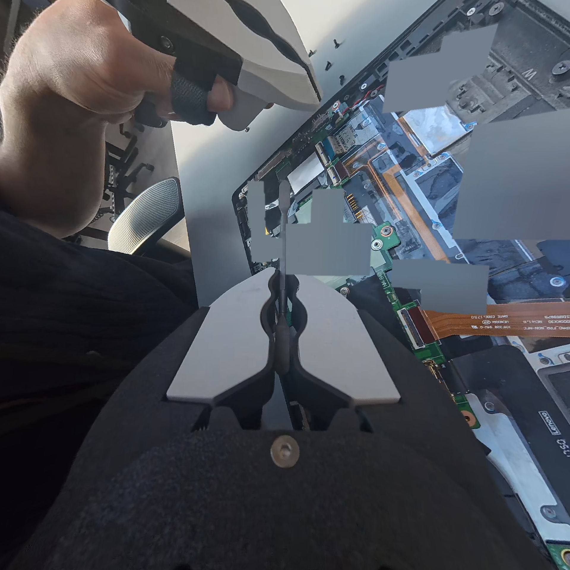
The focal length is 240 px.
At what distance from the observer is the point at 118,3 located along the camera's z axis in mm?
110

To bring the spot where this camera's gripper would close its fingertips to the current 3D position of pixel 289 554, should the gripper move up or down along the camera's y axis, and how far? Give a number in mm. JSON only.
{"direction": "down", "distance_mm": 51}

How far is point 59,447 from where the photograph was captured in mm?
171

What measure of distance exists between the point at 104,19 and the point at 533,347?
265mm

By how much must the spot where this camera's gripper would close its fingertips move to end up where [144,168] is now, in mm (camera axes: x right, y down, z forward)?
(-1417, -1163, 2267)

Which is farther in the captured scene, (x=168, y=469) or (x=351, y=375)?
(x=351, y=375)

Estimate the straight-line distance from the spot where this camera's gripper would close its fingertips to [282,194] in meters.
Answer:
0.049

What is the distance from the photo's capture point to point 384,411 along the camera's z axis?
0.061 m

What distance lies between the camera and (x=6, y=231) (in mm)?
190

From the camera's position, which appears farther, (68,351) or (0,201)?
(0,201)

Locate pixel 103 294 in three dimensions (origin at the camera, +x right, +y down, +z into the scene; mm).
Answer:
(-169, 9, 223)

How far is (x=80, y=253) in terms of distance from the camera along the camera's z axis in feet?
0.780

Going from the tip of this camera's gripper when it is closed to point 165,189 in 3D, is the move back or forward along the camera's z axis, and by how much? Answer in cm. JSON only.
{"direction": "forward", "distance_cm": 20.1}

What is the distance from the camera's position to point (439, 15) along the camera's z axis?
0.474 ft

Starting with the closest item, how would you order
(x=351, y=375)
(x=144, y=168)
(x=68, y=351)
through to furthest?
(x=351, y=375) → (x=68, y=351) → (x=144, y=168)

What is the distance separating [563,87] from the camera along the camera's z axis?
107mm

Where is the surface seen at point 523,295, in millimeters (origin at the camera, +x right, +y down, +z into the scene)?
(105, 5, 105)

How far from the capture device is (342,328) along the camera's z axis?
0.086m

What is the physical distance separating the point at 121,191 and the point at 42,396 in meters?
2.747

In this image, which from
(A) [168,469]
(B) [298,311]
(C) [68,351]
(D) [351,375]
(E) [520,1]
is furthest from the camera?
(C) [68,351]

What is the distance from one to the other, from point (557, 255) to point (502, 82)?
95 mm

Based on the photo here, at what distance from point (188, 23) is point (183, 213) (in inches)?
9.42

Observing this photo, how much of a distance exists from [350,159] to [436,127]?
5.1 cm

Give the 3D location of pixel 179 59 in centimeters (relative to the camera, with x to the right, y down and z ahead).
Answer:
(-5.6, -11.9, 12.7)

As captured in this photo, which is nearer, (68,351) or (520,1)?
(520,1)

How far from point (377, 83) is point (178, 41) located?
123 mm

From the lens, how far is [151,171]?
2280mm
